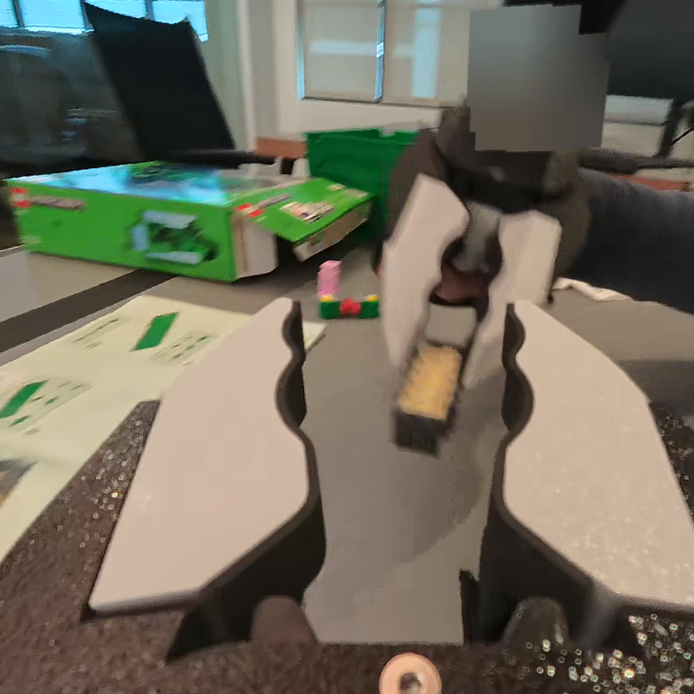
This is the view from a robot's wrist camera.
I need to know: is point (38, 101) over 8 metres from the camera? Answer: No
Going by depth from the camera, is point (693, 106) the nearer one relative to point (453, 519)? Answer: No
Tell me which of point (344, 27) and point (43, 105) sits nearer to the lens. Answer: Point (43, 105)
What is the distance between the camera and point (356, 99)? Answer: Approx. 4.16 metres
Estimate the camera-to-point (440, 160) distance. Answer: Approx. 0.23 metres
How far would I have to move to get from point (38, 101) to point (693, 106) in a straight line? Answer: Approx. 3.72 metres
